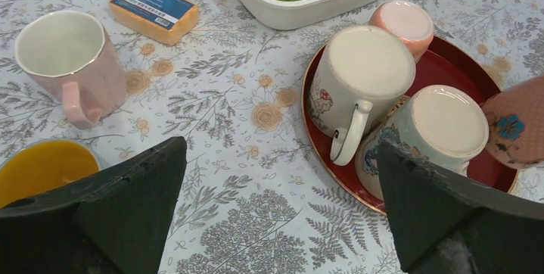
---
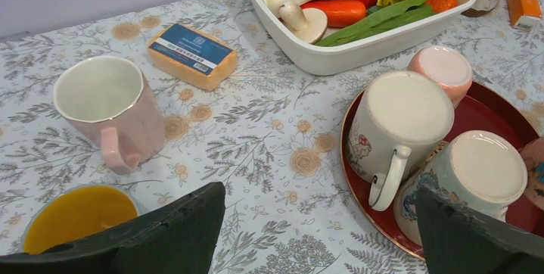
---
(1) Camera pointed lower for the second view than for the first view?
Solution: No
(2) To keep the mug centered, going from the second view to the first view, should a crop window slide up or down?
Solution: Up
